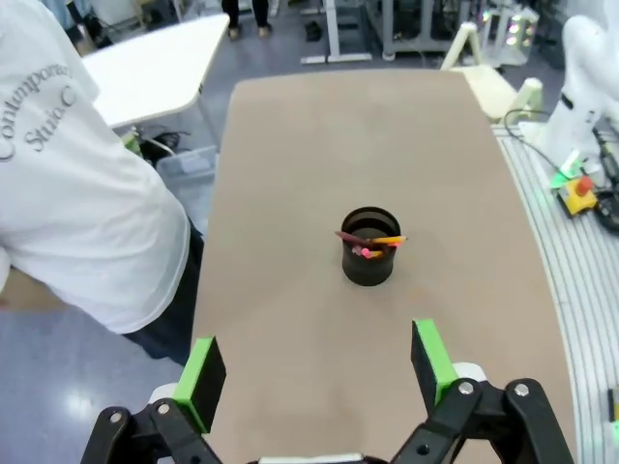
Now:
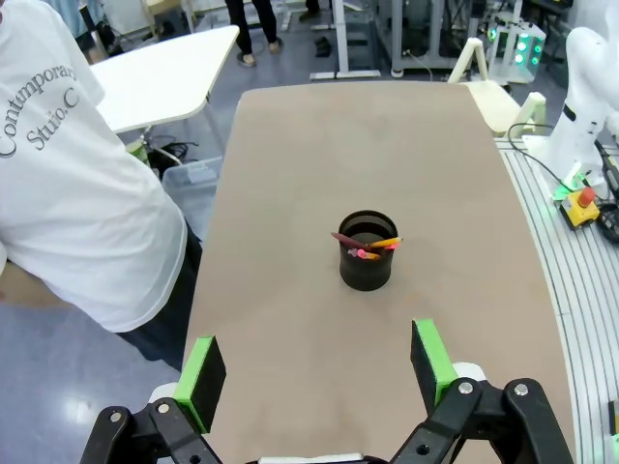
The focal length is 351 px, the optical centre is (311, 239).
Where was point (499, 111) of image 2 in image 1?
[494, 96]
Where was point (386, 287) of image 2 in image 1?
[388, 282]
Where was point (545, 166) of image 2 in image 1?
[542, 154]
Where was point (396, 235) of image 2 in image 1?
[398, 232]
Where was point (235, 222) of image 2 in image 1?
[234, 219]
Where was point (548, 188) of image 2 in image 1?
[545, 175]
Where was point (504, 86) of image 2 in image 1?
[497, 69]
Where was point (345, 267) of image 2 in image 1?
[348, 263]
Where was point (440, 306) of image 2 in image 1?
[442, 300]
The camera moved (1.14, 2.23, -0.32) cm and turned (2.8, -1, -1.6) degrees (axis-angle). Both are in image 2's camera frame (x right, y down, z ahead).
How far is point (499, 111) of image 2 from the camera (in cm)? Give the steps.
Same point in image 1: (494, 96)
Lens distortion: too large to triangulate
Estimated depth ≈ 104.4 cm
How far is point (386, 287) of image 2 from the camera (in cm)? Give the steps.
Same point in image 1: (388, 282)
Lens distortion: small
Without the rotation = (388, 282) rotated by (-2.8, 1, 1.6) degrees = (394, 302)
Shift in y = 302 - 287 = 15 px
Pixels from centre = 302 - 239 = 63 px
Depth = (focal length * move down - pixels from centre * move ahead) / shift = (351 * 2.23 - 63 * (-0.32)) / 15 = (782.73 - (-20.16)) / 15 = 802.89 / 15 = 53.5 cm
